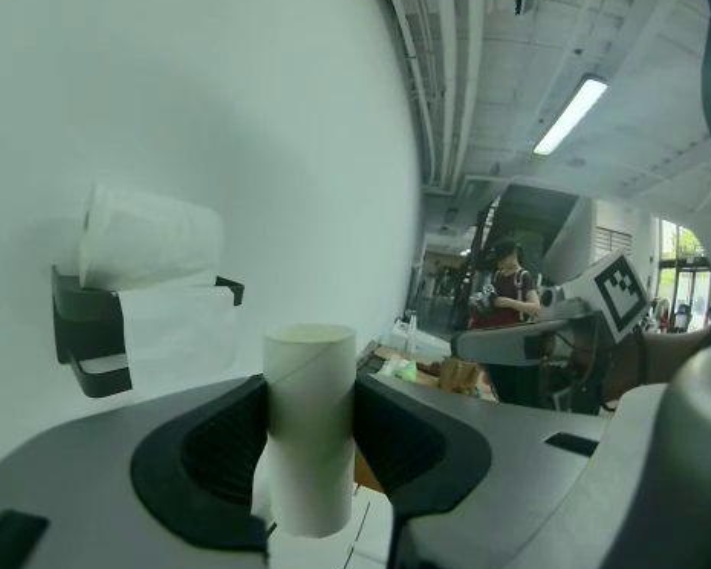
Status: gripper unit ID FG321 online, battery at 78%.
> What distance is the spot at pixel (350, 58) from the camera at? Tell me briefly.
604mm.
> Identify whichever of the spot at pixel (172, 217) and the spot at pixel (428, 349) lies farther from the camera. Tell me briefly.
Looks like the spot at pixel (428, 349).
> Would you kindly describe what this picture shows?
A gripper holds a pale cardboard tube near a white wall with a roll of paper on a black holder, while a person stands in the background of a large indoor space.
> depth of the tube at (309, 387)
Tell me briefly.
Close to 87mm.
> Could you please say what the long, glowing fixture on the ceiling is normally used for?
Lighting the room
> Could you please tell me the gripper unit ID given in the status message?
The gripper unit ID is FG321.
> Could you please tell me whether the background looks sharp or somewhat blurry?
Somewhat blurry
